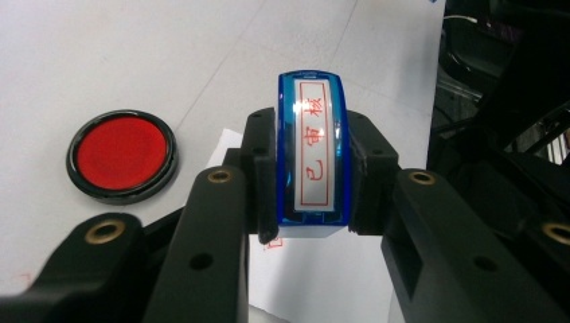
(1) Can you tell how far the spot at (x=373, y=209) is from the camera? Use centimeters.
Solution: It's about 9.1 cm away.
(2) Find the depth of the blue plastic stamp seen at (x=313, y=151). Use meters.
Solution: It's roughly 0.097 m from the lens.
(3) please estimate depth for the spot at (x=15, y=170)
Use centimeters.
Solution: Its depth is about 19.0 cm.
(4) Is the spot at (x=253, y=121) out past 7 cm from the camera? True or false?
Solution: true
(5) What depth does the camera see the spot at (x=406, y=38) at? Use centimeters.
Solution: It's roughly 32.6 cm from the lens.
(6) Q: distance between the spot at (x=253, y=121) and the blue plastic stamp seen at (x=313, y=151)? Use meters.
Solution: Estimated: 0.025 m.
